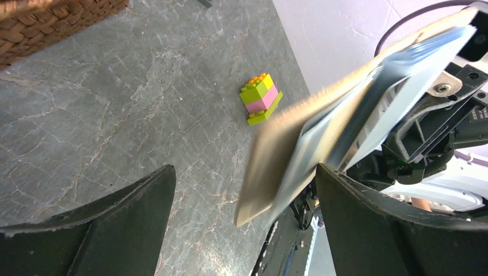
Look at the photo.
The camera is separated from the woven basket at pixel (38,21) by 5 in.
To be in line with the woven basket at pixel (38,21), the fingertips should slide 4 in left.
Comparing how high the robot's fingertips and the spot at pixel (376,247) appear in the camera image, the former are higher.
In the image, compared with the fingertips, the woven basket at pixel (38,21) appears higher.
